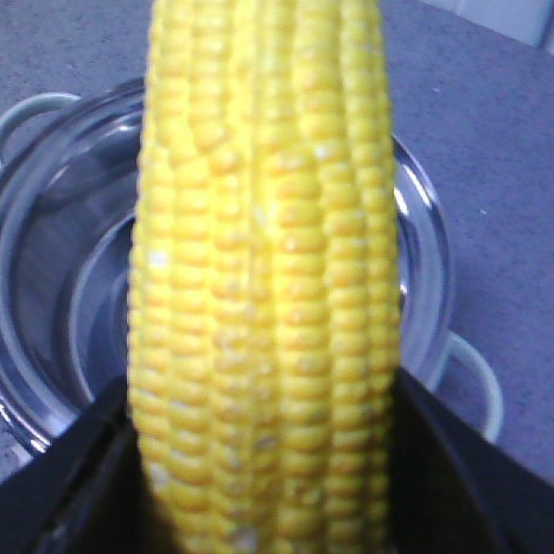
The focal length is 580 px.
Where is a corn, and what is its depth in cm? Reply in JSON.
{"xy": [265, 319], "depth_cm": 8.0}
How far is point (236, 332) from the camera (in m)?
0.08
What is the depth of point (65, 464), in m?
0.08
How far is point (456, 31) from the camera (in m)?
0.56
